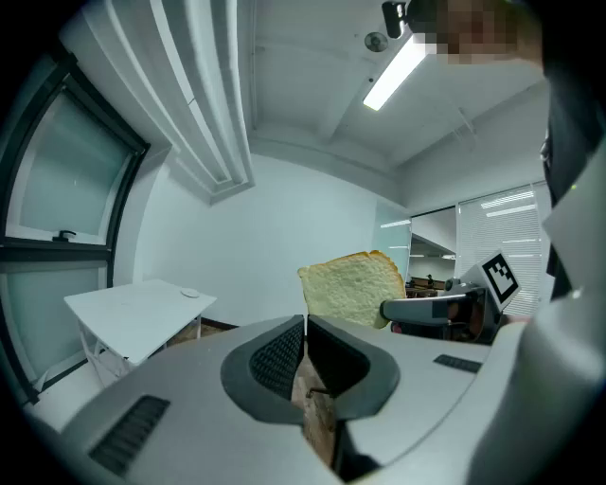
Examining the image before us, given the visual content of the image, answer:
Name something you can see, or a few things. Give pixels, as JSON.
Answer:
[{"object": "table", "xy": [133, 308]}]

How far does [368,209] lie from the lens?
207.6 centimetres

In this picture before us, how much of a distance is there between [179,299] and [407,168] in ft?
12.44

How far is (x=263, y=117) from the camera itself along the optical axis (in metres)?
1.83

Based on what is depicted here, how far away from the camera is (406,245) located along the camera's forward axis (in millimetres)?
2205

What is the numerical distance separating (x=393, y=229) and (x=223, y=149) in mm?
2550

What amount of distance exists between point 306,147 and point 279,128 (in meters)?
0.57

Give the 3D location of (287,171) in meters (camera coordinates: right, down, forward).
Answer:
(-0.239, -0.990, 1.854)

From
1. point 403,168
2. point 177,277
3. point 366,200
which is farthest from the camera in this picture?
point 403,168

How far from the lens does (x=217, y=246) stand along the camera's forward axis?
5.292 feet

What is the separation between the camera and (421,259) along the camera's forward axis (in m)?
3.12

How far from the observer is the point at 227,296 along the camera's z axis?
5.268 ft

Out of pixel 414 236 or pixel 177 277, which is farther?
pixel 414 236

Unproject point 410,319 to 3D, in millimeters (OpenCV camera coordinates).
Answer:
(122, 88, 131)

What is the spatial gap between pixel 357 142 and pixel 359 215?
1430 millimetres

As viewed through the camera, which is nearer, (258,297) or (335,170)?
(258,297)

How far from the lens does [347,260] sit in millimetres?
186

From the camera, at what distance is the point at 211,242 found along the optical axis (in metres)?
1.60
